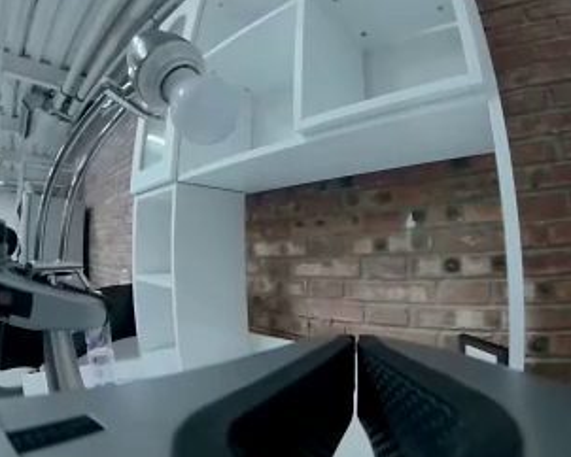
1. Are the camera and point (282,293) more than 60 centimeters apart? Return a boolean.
True
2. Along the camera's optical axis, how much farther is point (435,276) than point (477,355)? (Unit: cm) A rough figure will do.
About 17 centimeters
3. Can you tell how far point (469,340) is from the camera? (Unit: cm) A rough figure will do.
About 43 centimeters
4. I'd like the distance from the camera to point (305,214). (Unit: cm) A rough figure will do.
About 83 centimeters
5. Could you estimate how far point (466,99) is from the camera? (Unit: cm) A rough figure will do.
About 28 centimeters
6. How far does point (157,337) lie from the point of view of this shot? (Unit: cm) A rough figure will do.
About 90 centimeters
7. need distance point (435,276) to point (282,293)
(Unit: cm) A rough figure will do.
About 47 centimeters
